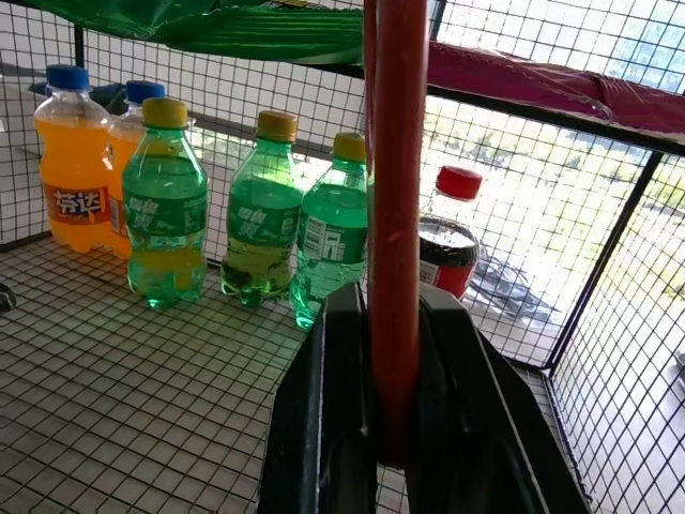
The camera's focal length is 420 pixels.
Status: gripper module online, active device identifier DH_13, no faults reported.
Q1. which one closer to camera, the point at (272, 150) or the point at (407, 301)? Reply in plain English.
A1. Depth-wise, of the point at (272, 150) and the point at (407, 301), the nearer is the point at (407, 301).

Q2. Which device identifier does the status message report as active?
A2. DH_13

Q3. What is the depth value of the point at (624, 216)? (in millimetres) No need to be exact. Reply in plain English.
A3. The scene depth at the point at (624, 216) is 299 millimetres.

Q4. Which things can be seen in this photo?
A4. The photo shows two orange drink bottles, three green bottles, a dark bottle with a red cap, a red shaft, black gripper jaws and a gridded enclosure.

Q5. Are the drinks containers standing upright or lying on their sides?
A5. The drinks containers are standing upright.

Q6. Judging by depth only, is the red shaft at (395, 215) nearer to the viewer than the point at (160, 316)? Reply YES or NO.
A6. YES.

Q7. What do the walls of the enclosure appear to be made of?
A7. The walls appear to be made of metal wire mesh.

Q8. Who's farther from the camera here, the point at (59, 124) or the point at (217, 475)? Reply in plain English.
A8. When the point at (59, 124) and the point at (217, 475) are compared by camera distance, the farther is the point at (59, 124).

